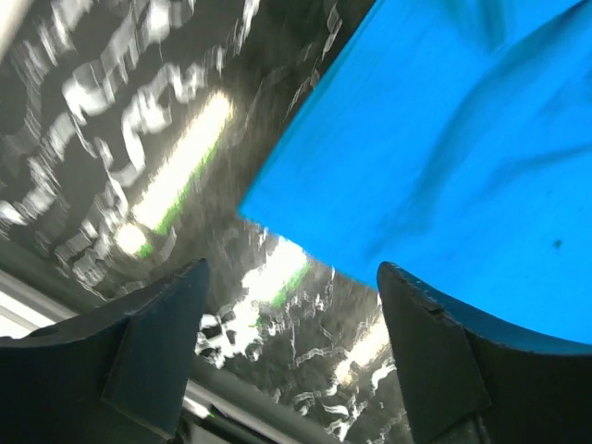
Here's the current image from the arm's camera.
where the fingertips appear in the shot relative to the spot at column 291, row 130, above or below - Below.
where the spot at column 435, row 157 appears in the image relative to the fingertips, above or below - Above.
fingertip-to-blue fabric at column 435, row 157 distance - 0.175 m.
